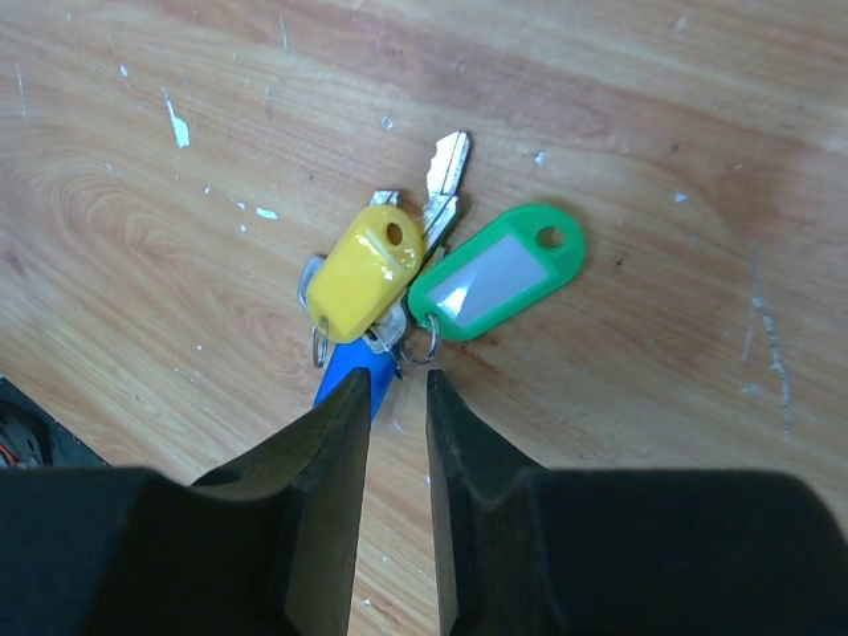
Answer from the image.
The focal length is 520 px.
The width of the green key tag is 21 millimeters.
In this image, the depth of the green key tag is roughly 114 millimeters.
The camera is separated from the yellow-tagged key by 136 millimeters.
